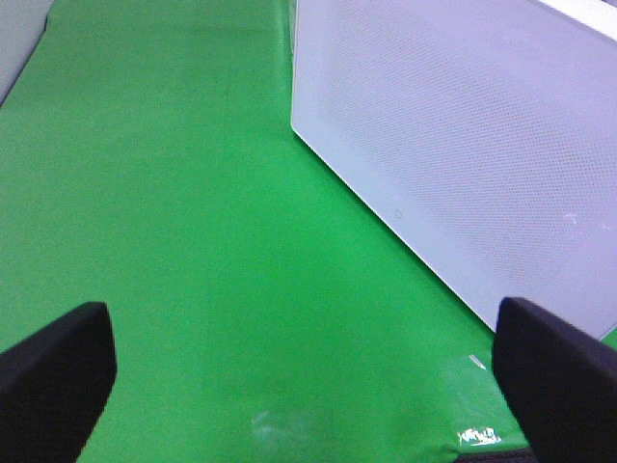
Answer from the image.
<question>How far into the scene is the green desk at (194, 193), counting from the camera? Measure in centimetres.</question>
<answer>Around 49.4 cm.</answer>
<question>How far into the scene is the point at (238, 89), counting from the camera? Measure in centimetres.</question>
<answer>Around 62.1 cm.</answer>
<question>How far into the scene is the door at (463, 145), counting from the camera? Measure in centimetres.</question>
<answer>Around 33.9 cm.</answer>
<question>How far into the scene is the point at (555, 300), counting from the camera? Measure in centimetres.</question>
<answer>Around 32.5 cm.</answer>
